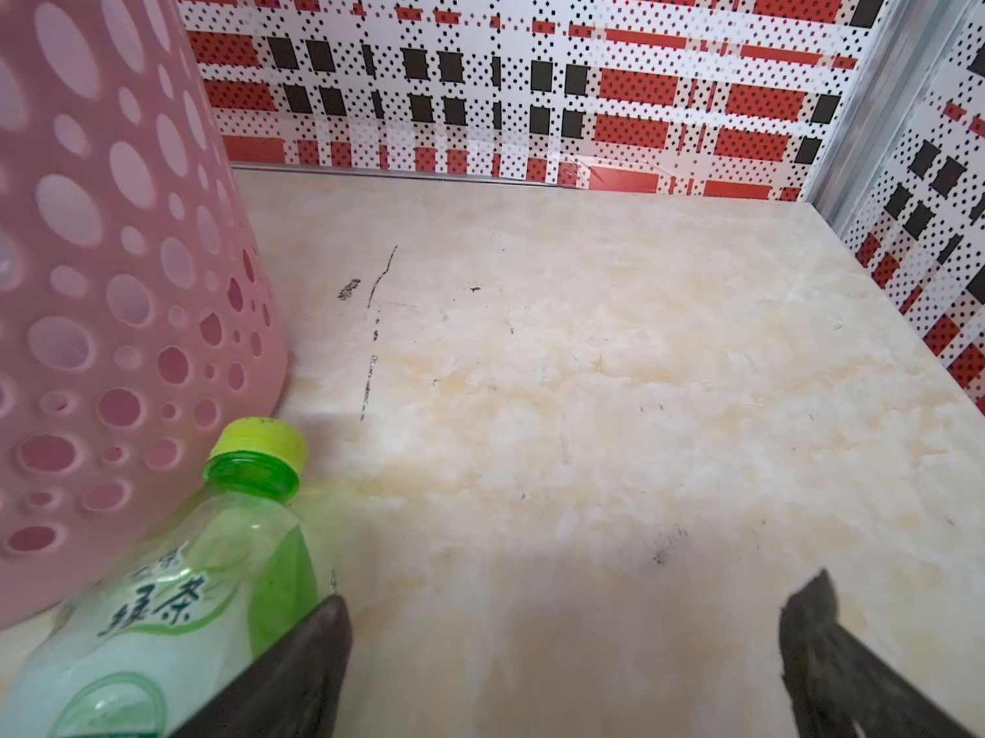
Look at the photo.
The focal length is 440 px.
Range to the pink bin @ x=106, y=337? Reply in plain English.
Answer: Close to 123mm.
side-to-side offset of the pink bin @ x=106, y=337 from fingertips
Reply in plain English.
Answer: Probably 128mm left.
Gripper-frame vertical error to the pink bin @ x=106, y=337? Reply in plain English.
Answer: You'd move 41mm up.
